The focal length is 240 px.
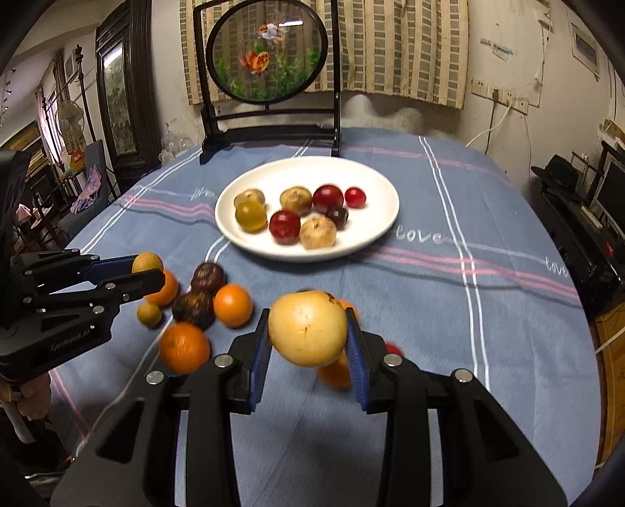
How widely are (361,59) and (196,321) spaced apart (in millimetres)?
1151

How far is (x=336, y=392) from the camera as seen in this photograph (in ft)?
0.552

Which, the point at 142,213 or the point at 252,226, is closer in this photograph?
the point at 252,226

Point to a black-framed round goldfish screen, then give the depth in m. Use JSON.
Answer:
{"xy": [268, 54], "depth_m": 0.404}

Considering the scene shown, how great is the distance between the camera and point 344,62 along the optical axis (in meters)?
0.801

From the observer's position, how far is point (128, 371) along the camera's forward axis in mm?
172

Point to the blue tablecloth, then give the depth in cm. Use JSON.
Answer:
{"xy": [449, 312], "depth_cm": 20.9}

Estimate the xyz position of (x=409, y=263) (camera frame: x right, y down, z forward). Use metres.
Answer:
(0.115, 0.010, 0.260)

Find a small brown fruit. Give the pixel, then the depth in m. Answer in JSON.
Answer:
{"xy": [148, 314], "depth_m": 0.205}

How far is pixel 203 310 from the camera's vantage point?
0.687 feet

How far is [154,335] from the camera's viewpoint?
0.677ft

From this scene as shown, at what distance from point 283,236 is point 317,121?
41.41 inches

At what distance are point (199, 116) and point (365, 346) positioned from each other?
5.314ft

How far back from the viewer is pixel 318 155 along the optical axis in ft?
1.720

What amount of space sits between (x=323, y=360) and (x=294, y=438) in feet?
0.345

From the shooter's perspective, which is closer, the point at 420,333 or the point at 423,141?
the point at 420,333

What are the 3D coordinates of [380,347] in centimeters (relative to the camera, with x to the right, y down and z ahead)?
(2.9, 3.8, 9.0)

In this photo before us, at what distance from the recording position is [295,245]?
289 mm

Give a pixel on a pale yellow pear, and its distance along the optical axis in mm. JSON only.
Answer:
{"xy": [308, 327], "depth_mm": 93}

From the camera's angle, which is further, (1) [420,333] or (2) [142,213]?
(2) [142,213]

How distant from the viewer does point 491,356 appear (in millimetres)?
166
